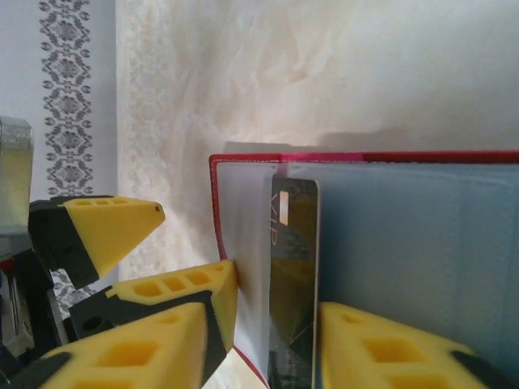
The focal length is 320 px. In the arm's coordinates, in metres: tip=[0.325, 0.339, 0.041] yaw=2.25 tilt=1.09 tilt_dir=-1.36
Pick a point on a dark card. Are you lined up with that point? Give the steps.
Dark card: at (293, 267)
Going straight down, the gripper lands at: (308, 307)
Offset right in the image ≈ -0.006 m
Offset up in the image ≈ 0.011 m
Image right, in the arm's axes = (cos(yaw), sin(yaw)) = (cos(2.25), sin(2.25)) = (-0.628, 0.778)
Image up, in the arm's axes = (-sin(yaw), cos(yaw)) = (-0.778, -0.628)
Move = offset right × image right + offset up × image up = -0.006 × (-0.628, 0.778) + 0.011 × (-0.778, -0.628) = (-0.005, -0.012) m
Target = tip + move = (0.325, 0.339) + (-0.005, -0.012) = (0.320, 0.327) m
Length of the move = √((-0.005)² + (-0.012)²) = 0.013 m
Lined up (within 0.02 m)? 0.013 < 0.02, so yes
